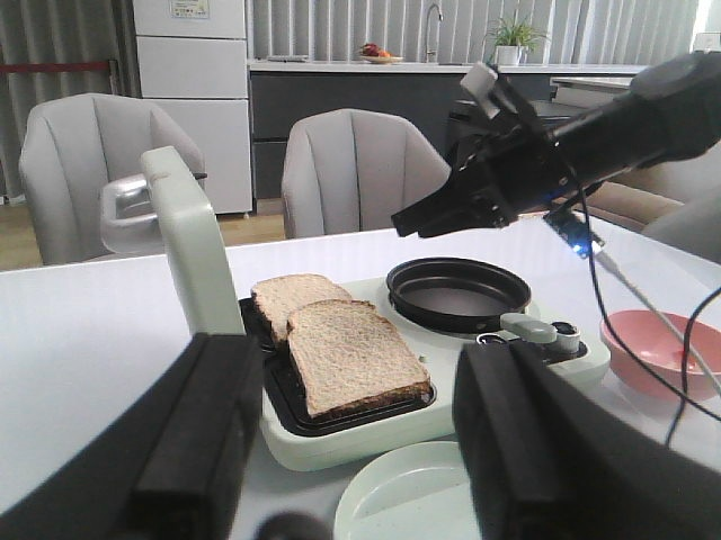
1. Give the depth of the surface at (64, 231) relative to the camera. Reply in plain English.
The camera sees the surface at (64, 231) at a depth of 1.520 m.
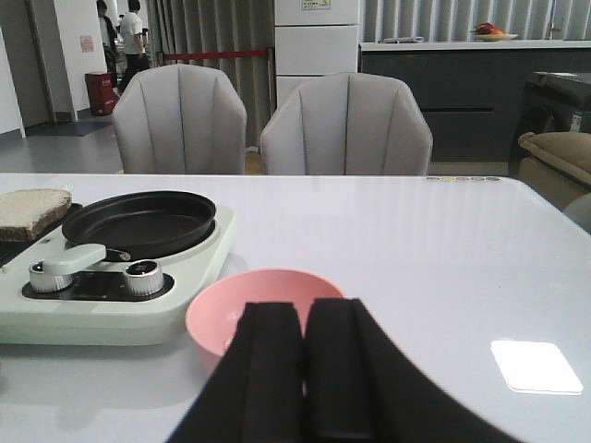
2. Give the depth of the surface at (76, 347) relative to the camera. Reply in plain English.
The camera sees the surface at (76, 347) at a depth of 0.420 m.
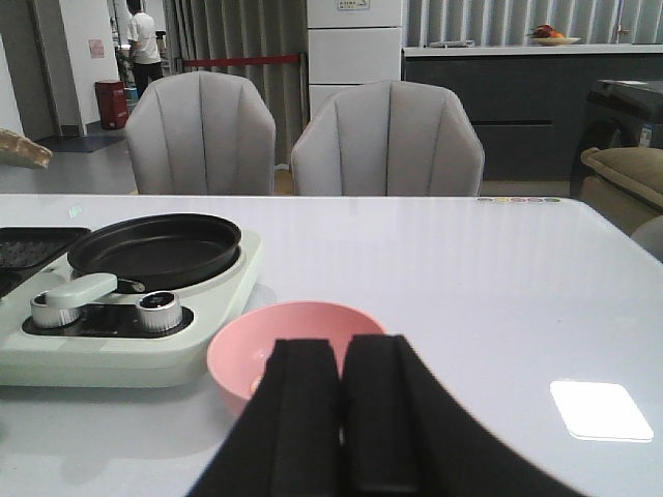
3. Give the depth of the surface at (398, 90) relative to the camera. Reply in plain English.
The camera sees the surface at (398, 90) at a depth of 1.338 m.
